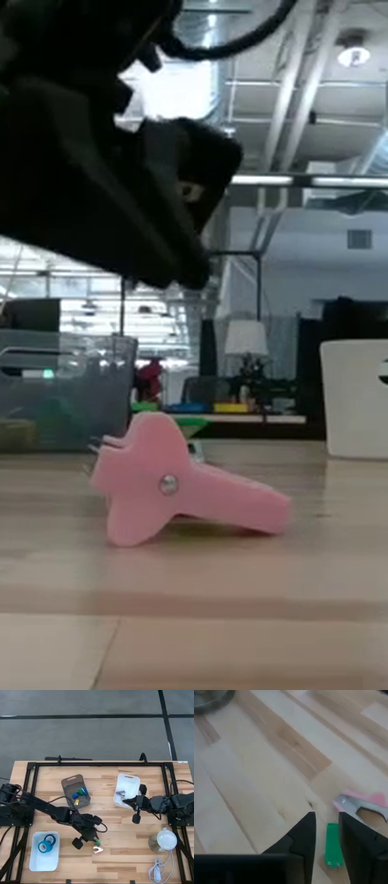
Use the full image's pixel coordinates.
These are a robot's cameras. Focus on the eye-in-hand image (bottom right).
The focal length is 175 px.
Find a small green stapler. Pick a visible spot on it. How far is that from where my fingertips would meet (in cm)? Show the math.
Where the fingertips would meet: at (328, 819), depth ≈ 11.0 cm
Small green stapler: at (333, 846), depth ≈ 15.6 cm
Ahead = object depth − fingertip depth = 15.6 − 11.0 = 4.6 cm
Right of the fingertips ≈ 0.9 cm
Down from the fingertips ≈ 3.3 cm
Straight-line distance = √(ahead² + right² + down²) = √(4.6² + 0.9² + 3.3²) = 5.7 cm
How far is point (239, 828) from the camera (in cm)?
19.6
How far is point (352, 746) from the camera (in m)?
0.227
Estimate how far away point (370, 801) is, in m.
0.176
